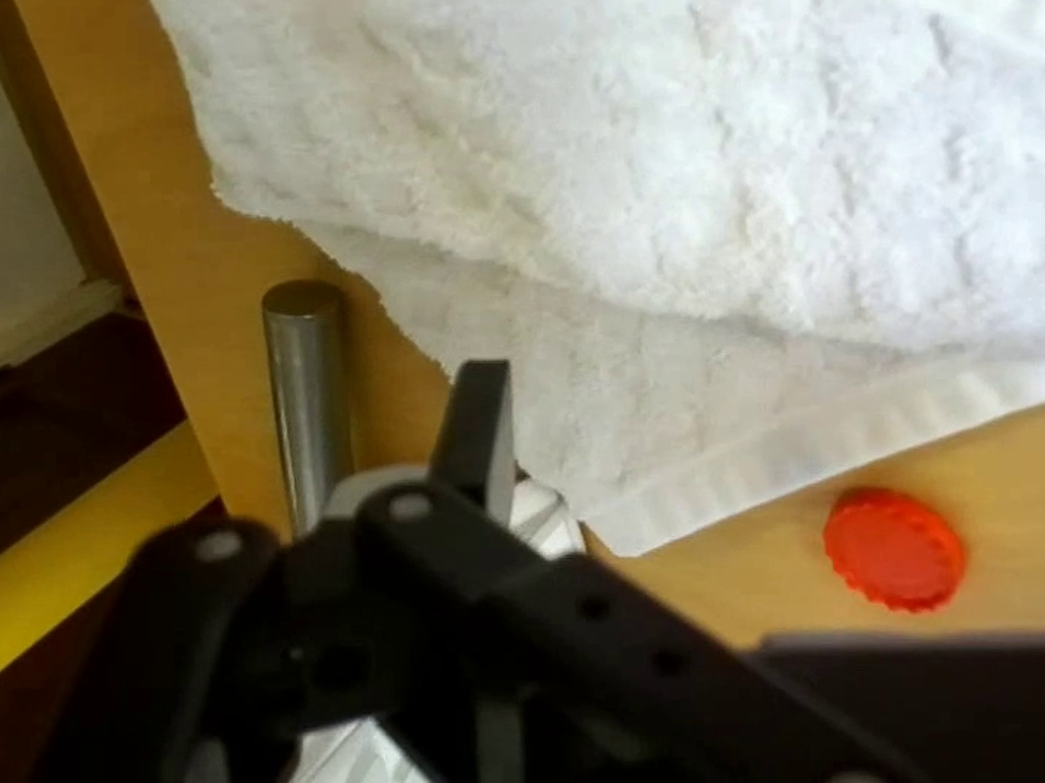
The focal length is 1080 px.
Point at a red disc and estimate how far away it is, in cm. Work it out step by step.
Location: (895, 551)
Edges: (827, 517), (961, 584)
Size in the image = sqrt((961 - 827)^2 + (584 - 517)^2) = 150 px
Physical size ≈ 3.2 cm
Depth = focal length * physical size / size in the image = 1080 * 3.2 / 150 = 23.0 cm
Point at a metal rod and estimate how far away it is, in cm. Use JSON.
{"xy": [306, 395], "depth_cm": 31.8}
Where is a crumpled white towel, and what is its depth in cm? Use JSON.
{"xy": [686, 93], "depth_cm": 17.5}
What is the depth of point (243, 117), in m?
0.216
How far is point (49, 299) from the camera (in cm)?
197.8
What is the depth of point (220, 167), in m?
0.236
